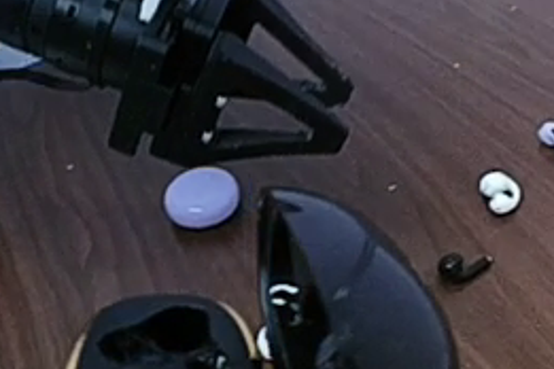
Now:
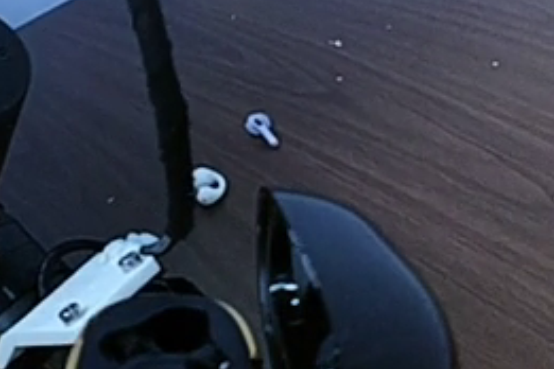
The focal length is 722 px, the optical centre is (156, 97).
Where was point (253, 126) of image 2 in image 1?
[548, 135]
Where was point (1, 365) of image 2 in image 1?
out of view
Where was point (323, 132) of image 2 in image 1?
out of view
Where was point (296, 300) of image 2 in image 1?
on the gripper
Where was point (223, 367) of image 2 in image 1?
on the gripper
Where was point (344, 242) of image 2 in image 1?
on the gripper
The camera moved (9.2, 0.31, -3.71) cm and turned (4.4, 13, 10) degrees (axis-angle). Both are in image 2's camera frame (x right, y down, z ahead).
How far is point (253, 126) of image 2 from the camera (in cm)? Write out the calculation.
Same point in image 1: (548, 135)
Lens distortion: too large to triangulate
Depth ≈ 51.5 cm
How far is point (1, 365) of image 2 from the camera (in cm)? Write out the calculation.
Same point in image 1: out of view, so can't triangulate
Depth ≈ 24.1 cm
